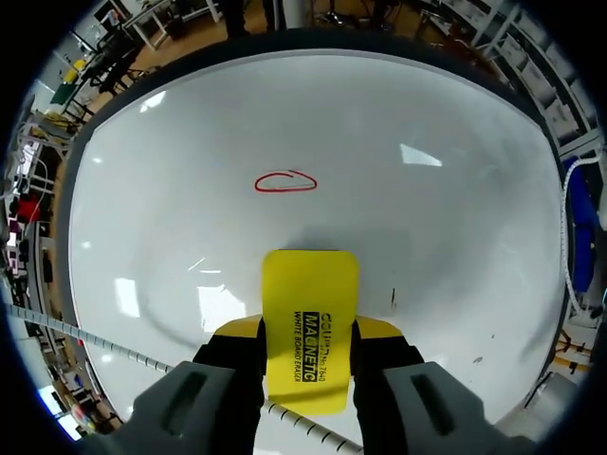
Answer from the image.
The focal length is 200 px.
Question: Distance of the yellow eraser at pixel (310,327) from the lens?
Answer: 9.1 centimetres.

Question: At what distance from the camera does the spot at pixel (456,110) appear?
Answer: 13.4 centimetres.

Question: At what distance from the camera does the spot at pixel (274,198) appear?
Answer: 13.2 centimetres.

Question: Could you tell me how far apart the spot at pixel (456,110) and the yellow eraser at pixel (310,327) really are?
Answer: 23.4 centimetres.

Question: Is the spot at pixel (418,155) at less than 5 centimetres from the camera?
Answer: No.

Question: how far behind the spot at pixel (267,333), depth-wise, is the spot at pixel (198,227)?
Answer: 4.2 centimetres.

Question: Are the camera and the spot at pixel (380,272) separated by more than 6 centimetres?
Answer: Yes.

